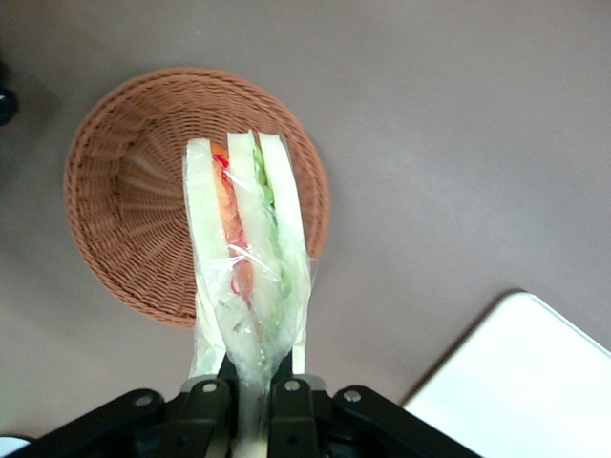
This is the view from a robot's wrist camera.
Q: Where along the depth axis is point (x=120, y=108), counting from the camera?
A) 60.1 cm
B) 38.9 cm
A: B)
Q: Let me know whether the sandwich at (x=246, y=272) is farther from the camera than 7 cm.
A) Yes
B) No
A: A)
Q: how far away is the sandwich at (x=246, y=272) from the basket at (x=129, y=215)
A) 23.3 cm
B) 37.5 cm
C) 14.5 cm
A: B)
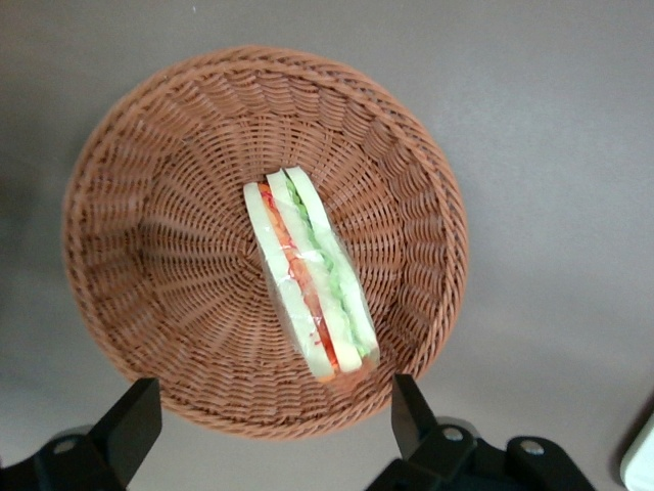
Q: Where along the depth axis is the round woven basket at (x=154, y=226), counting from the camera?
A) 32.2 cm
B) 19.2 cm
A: A)
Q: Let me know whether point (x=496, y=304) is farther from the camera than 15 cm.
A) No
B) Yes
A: B)
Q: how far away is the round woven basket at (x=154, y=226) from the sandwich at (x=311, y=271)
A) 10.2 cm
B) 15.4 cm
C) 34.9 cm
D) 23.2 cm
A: B)
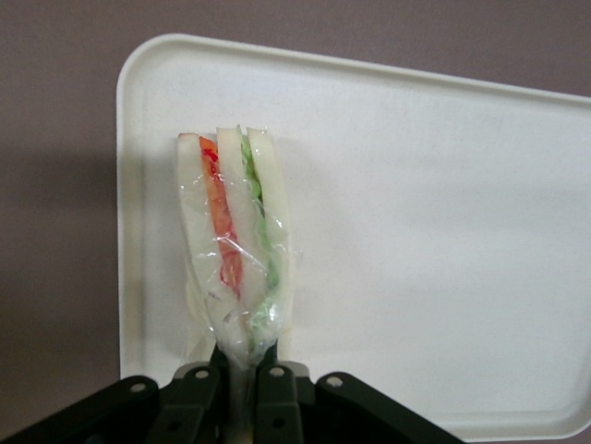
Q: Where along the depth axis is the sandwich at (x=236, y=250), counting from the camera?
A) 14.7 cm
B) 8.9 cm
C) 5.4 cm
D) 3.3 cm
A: A)
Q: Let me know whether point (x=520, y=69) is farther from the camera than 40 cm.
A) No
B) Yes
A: A)
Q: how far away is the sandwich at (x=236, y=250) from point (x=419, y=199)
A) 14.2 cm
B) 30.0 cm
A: A)
